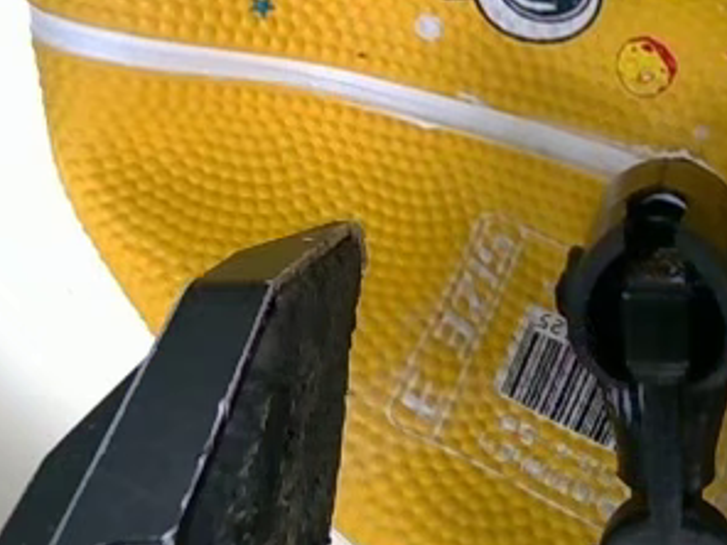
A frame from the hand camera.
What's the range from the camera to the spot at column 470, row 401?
13 cm
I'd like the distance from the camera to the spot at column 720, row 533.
9 cm
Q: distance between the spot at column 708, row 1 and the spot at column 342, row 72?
5 cm
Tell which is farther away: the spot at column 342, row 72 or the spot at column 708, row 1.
the spot at column 342, row 72
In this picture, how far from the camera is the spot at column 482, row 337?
13 cm
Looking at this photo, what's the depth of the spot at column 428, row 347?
13 cm
